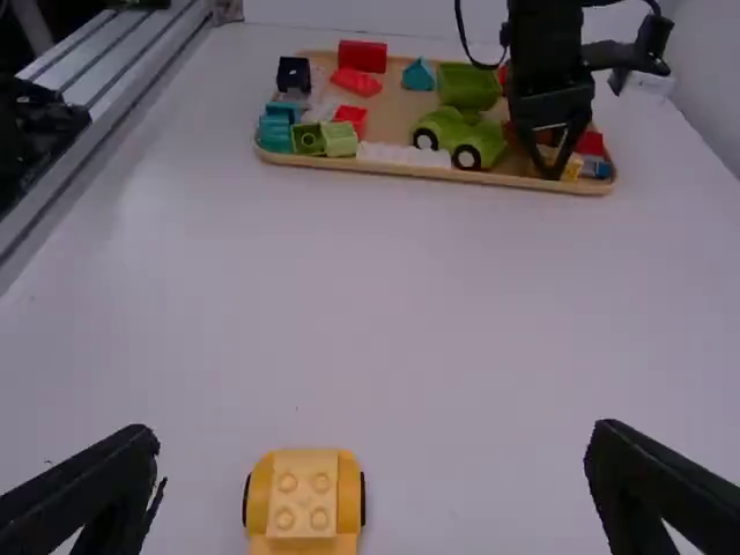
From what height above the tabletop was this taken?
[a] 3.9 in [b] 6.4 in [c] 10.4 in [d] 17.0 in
c
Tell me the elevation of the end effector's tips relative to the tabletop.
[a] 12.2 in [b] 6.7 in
b
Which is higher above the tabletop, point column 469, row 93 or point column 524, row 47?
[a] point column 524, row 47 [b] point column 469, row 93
a
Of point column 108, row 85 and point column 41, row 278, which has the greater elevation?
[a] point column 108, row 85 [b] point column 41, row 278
a
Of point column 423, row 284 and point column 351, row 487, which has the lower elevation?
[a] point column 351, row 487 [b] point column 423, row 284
b
